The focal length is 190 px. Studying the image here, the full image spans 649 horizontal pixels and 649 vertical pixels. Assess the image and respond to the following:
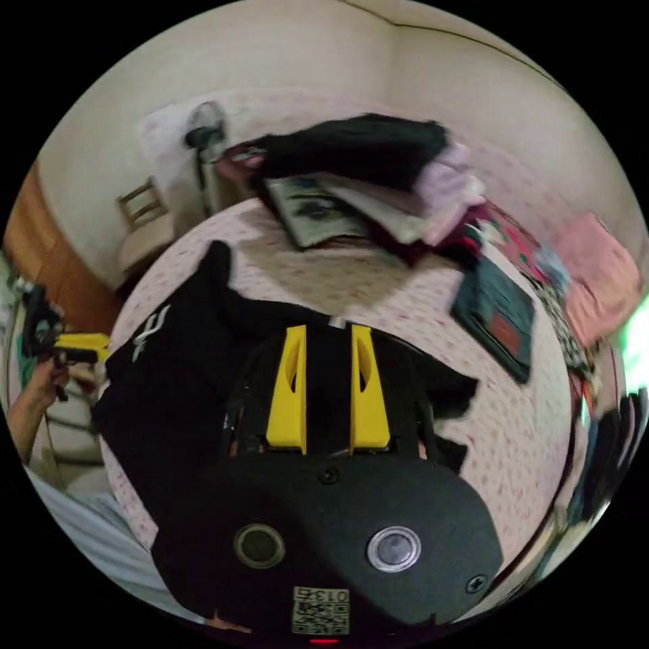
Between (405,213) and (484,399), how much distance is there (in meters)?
0.34

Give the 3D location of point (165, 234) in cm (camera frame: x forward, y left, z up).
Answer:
(80.1, 94.5, 55.5)

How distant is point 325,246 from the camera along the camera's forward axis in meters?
0.38

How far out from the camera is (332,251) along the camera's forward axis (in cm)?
37.4

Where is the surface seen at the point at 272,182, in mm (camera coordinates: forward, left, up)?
(316, 110, 304)

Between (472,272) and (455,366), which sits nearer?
(455,366)

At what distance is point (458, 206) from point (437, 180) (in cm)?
12.9

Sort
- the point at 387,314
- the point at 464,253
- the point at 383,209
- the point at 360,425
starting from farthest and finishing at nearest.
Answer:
the point at 464,253
the point at 387,314
the point at 383,209
the point at 360,425

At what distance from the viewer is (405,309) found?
321 mm

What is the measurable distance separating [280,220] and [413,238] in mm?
256

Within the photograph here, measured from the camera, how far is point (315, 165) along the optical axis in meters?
0.22

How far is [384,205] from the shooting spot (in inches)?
9.85

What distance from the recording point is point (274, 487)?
0.133ft

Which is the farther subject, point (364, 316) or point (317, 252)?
point (317, 252)

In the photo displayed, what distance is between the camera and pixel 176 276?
32.2 centimetres

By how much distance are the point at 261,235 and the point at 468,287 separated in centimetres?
47.8

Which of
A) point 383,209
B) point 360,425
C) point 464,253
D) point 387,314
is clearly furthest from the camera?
point 464,253

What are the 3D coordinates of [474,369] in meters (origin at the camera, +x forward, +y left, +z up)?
(0.275, -0.272, -0.074)

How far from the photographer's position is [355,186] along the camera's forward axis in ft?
0.83

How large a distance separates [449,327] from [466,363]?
74mm

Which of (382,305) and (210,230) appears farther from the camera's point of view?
(210,230)

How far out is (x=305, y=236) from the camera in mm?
318

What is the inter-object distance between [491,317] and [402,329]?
213 millimetres
